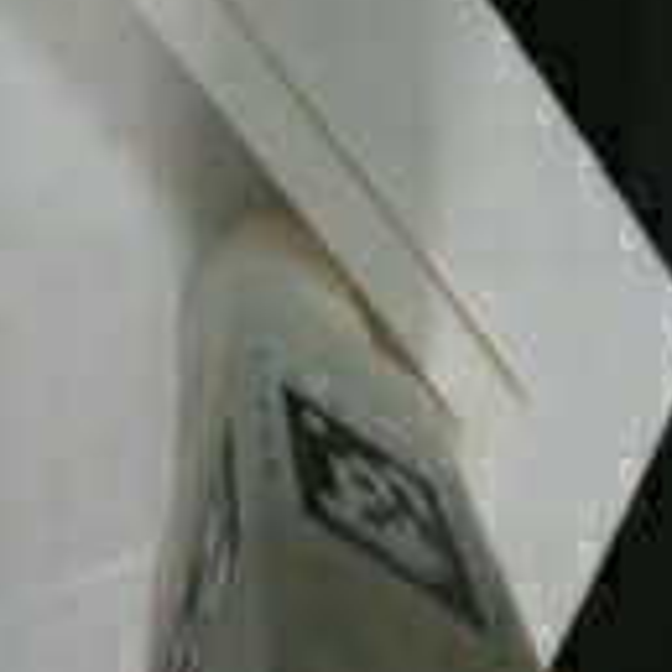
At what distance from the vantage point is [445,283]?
0.120 meters

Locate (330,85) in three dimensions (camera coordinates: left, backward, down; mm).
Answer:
(1, -111, -19)

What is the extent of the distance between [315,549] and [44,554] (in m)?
0.092

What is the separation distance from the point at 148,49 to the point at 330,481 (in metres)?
0.069

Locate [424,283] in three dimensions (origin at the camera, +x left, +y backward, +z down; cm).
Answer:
(-1.3, -12.0, -0.4)

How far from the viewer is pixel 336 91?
112 millimetres

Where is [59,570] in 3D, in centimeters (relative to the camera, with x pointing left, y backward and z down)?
(5.0, -14.6, 2.4)

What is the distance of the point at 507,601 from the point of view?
8.7cm

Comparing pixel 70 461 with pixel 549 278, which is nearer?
pixel 549 278

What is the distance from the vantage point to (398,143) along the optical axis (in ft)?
0.376

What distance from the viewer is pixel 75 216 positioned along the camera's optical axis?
13.6 cm

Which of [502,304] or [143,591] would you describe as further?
[143,591]

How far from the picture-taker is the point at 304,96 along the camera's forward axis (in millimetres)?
111

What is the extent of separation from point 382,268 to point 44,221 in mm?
58

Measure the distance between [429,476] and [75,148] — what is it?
0.070 m

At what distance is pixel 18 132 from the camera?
13.3cm

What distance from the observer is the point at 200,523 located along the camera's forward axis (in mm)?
90

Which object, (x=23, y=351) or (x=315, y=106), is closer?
(x=315, y=106)

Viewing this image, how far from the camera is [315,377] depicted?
0.328 ft

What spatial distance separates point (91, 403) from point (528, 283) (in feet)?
0.245
